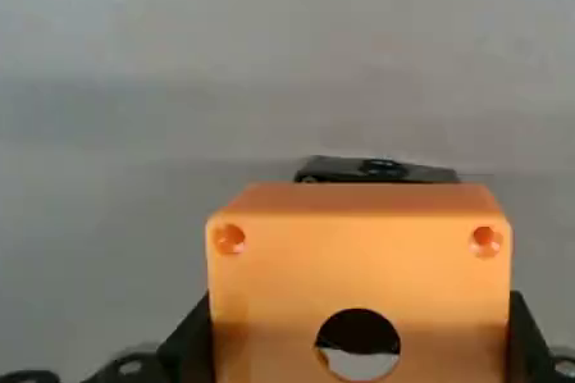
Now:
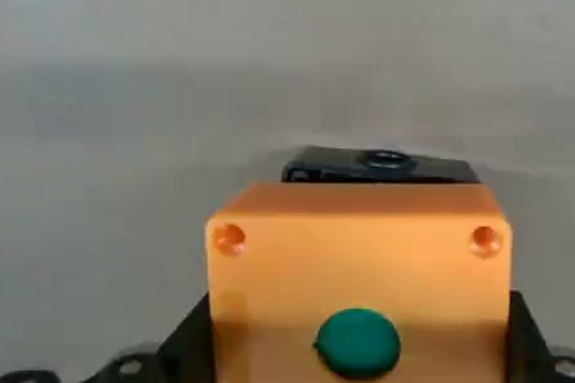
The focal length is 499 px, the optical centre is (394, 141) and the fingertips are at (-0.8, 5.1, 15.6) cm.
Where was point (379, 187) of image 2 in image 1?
[380, 187]
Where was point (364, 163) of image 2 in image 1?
[364, 171]
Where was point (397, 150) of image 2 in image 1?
[392, 159]
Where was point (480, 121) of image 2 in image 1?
[467, 133]
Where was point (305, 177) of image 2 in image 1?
[312, 183]
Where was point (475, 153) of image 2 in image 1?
[464, 161]
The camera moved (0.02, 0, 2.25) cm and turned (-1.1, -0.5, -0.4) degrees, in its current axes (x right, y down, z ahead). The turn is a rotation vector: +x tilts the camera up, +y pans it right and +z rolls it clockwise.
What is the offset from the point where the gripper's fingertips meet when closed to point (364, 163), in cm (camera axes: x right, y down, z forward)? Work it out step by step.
In image 1: (364, 171)
Lens distortion: small
With the camera's turn undone = (364, 171) rotated by (1.1, 0.5, 0.4) degrees = (368, 161)
Parallax in x = 368 - 364 = 4 px, too small to triangulate
Estimated depth: about 18.5 cm
Right of the camera = (x - centre x) * depth / focal length = (364 - 394) * 18.5 / 499 = -1.1 cm
Down from the camera = (y - centre y) * depth / focal length = (163 - 141) * 18.5 / 499 = 0.8 cm
Offset = (right, down, depth) - fingertips = (-1.1, 0.8, 18.5) - (-0.8, 5.1, 15.6) = (-0.3, -4.3, 2.9) cm
Between the fingers? no
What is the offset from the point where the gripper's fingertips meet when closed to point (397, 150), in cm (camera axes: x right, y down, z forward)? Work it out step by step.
In image 1: (392, 159)
Lens distortion: small
With the camera's turn undone = (392, 159) rotated by (1.1, 0.5, 0.4) degrees = (396, 149)
Parallax in x = 396 - 397 = -1 px, too small to triangulate
Estimated depth: about 19.7 cm
Right of the camera = (x - centre x) * depth / focal length = (397 - 394) * 19.7 / 499 = 0.1 cm
Down from the camera = (y - centre y) * depth / focal length = (150 - 141) * 19.7 / 499 = 0.4 cm
Offset = (right, down, depth) - fingertips = (0.1, 0.4, 19.7) - (-0.8, 5.1, 15.6) = (0.9, -4.7, 4.1) cm
Between the fingers? no
